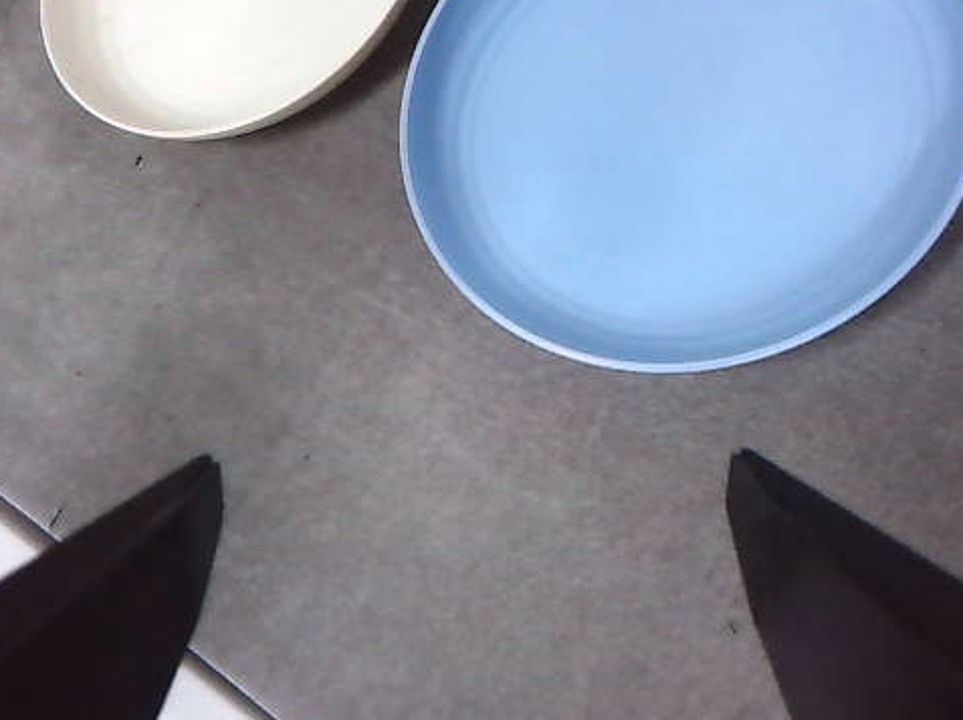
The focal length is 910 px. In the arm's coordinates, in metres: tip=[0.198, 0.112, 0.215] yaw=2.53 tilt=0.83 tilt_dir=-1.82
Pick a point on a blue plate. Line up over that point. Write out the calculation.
Blue plate: at (697, 91)
Going straight down, the gripper lands at: (694, 577)
Error right in the image ≈ 0.017 m
Error up in the image ≈ 0.169 m
Image right, in the arm's axes = (cos(yaw), sin(yaw)) = (cos(2.53), sin(2.53)) = (-0.819, 0.574)
Image up, in the arm's axes = (-sin(yaw), cos(yaw)) = (-0.574, -0.819)
Move = error right × image right + error up × image up = 0.017 × (-0.819, 0.574) + 0.169 × (-0.574, -0.819) = (-0.111, -0.129) m
Target = tip + move = (0.198, 0.112) + (-0.111, -0.129) = (0.087, -0.017) m
Distance to move = √((-0.111)² + (-0.129)²) = 0.170 m
Already lined up (within 0.02 m)? 0.170 ≥ 0.02, so no
